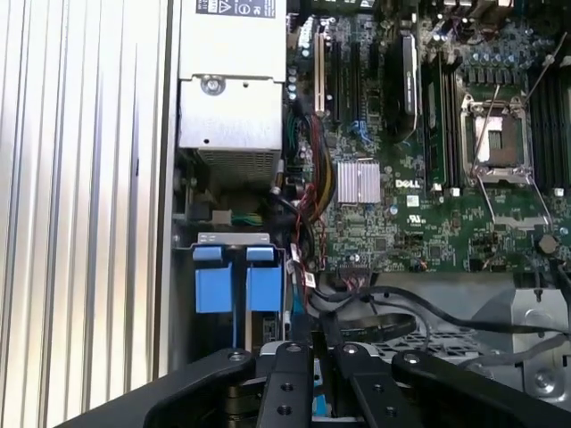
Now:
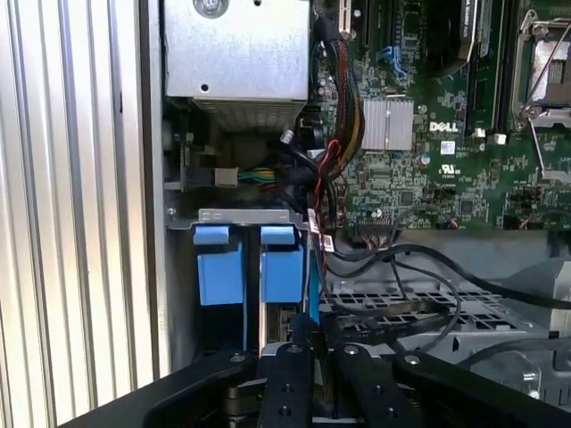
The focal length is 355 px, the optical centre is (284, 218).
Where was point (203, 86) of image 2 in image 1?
[205, 140]
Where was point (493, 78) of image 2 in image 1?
[441, 143]
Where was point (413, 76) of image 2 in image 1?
[378, 143]
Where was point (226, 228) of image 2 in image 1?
[219, 248]
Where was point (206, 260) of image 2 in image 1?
[202, 274]
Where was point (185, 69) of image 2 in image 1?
[192, 129]
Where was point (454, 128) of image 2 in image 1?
[416, 185]
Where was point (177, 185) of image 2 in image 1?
[182, 216]
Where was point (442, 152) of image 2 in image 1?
[408, 204]
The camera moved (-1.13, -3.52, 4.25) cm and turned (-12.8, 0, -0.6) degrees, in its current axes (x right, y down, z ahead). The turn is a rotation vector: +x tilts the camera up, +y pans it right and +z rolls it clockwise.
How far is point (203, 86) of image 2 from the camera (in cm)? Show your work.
Same point in image 1: (205, 140)
Lens distortion: small
Without the rotation = (205, 140) rotated by (12.8, 0, 0.6) degrees = (200, 50)
Shift in y = 50 - 86 = -36 px
Pixels from centre = 50 - 218 = -168 px
Depth = (focal length × move down - pixels from centre × move ahead) / shift = (355 × (-3.52) - (-168) × 4.25) / (-36) = (-1249.6 - (-714)) / (-36) = -535.6 / (-36) = 14.9 cm
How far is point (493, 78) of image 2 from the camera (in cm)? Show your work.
Same point in image 1: (441, 143)
Lens distortion: small
Without the rotation = (441, 143) rotated by (12.8, 0, 0.6) degrees = (454, 56)
Shift in x = 454 - 493 = -39 px
Pixels from centre = 454 - 284 = 170 px
Depth = (focal length × move right - pixels from centre × move ahead) / shift = (355 × (-1.13) - 170 × 4.25) / (-39) = (-401.15 - 722.5) / (-39) = -1123.65 / (-39) = 28.8 cm
